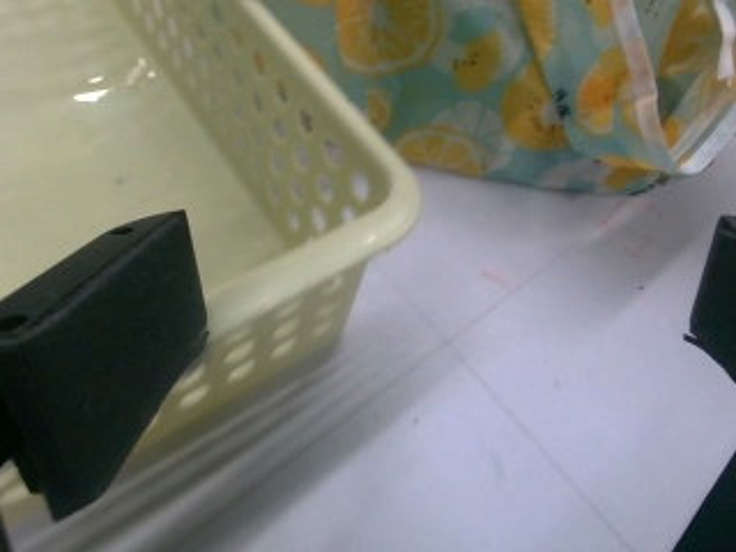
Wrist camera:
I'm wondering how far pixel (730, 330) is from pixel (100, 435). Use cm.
Estimated: 9.1 cm.

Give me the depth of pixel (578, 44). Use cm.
About 18.7 cm from the camera.

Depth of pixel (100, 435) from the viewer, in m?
Pixel (100, 435) sits about 0.066 m away.

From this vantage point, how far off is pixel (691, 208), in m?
Somewhere near 0.269 m.

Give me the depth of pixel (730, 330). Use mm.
Depth: 73 mm.

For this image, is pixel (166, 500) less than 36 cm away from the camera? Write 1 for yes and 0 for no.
1

